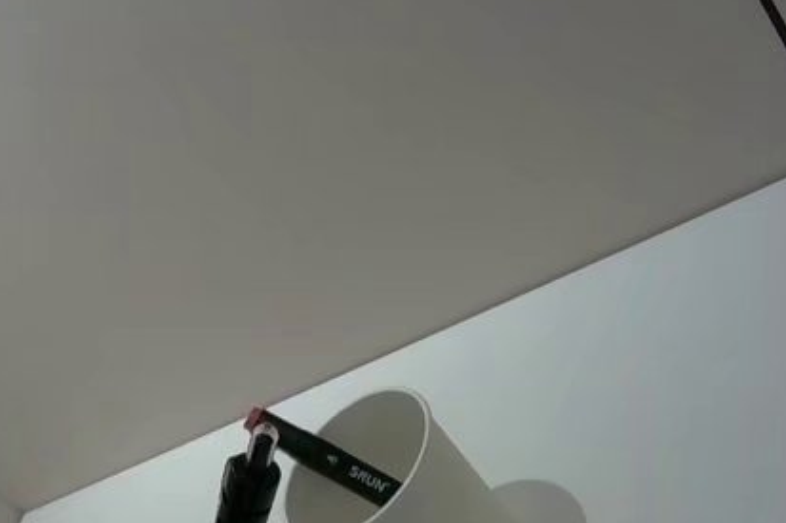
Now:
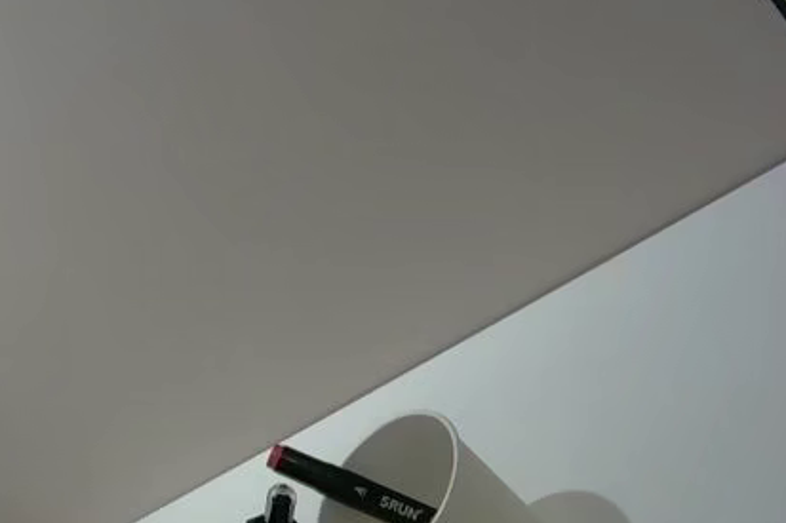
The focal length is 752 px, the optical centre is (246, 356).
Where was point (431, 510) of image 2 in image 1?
[396, 483]
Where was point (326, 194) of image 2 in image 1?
[326, 172]
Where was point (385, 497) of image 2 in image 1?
[354, 467]
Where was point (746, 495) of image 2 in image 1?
[695, 495]
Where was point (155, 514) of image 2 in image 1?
[127, 471]
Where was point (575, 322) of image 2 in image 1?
[553, 320]
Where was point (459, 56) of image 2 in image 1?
[470, 48]
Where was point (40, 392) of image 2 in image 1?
[23, 342]
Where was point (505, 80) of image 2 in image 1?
[511, 77]
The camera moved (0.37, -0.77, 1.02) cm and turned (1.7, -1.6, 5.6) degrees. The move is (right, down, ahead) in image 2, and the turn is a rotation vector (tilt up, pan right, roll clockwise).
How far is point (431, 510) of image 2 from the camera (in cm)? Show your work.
Match in image 1: (396, 483)
Lens distortion: small
Without the rotation = (396, 483) rotated by (-1.7, 1.6, -5.6) degrees = (432, 490)
Shift in y = 490 − 510 = -20 px
Pixels from centre = 490 − 356 = 134 px
Depth = (focal length × move down − pixels from centre × move ahead) ÷ shift = (752 × (-0.77) − 134 × 1.02) ÷ (-20) = (-579.04 − 136.68) ÷ (-20) = -715.72 ÷ (-20) = 35.8 cm
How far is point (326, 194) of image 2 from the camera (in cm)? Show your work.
Match in image 1: (326, 172)
Lens distortion: small
Without the rotation = (326, 172) rotated by (-1.7, 1.6, -5.6) degrees = (329, 187)
Shift in y = 187 − 194 = -7 px, too small to triangulate
Estimated depth ≈ 50.0 cm
